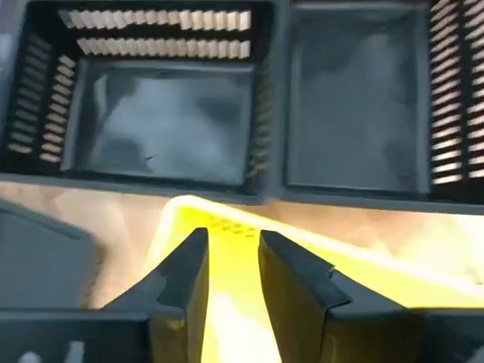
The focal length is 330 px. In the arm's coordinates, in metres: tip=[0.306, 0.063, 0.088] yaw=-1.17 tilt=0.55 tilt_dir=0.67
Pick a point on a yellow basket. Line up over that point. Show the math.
Yellow basket: pixel (420, 288)
Where the gripper would land: (250, 238)
Offset right in the picture ≈ 0.096 m
Offset up in the picture ≈ -0.029 m
Picture right, in the arm's axes = (cos(yaw), sin(yaw)) = (cos(-1.17), sin(-1.17)) = (0.390, -0.921)
Picture up, in the arm's axes = (-sin(yaw), cos(yaw)) = (0.921, 0.390)
Move = offset right × picture right + offset up × picture up = 0.096 × (0.390, -0.921) + (-0.029) × (0.921, 0.390) = (0.011, -0.100) m
Target = tip + move = (0.306, 0.063) + (0.011, -0.100) = (0.317, -0.037) m
Length of the move = √(0.011² + (-0.100)²) = 0.101 m
Lined up before moving (within 0.02 m)? 0.101 ≥ 0.02, so no
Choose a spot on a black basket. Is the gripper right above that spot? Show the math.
Black basket: pixel (386, 115)
Where the gripper would land: (250, 238)
Offset right in the picture ≈ 0.087 m
Offset up in the picture ≈ 0.077 m
Picture right, in the arm's axes = (cos(yaw), sin(yaw)) = (cos(-1.17), sin(-1.17)) = (0.390, -0.921)
Picture up, in the arm's axes = (-sin(yaw), cos(yaw)) = (0.921, 0.390)
Move = offset right × picture right + offset up × picture up = 0.087 × (0.390, -0.921) + 0.077 × (0.921, 0.390) = (0.105, -0.050) m
Target = tip + move = (0.306, 0.063) + (0.105, -0.050) = (0.411, 0.013) m
Length of the move = √(0.105² + (-0.050)²) = 0.116 m
Lined up (within 0.02 m)? 0.116 ≥ 0.02, so no
